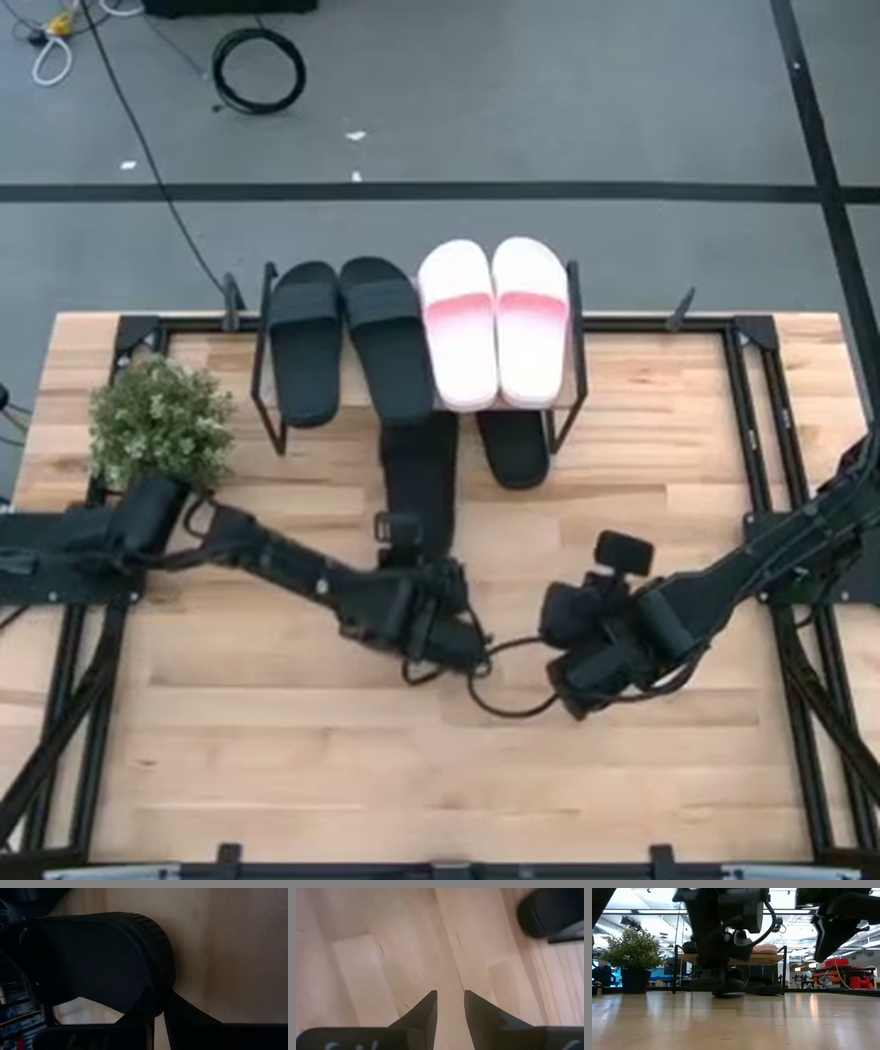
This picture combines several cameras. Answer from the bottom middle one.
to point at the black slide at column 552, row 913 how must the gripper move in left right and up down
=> right: 16 cm, up: 6 cm
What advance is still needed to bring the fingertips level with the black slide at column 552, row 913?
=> 15 cm
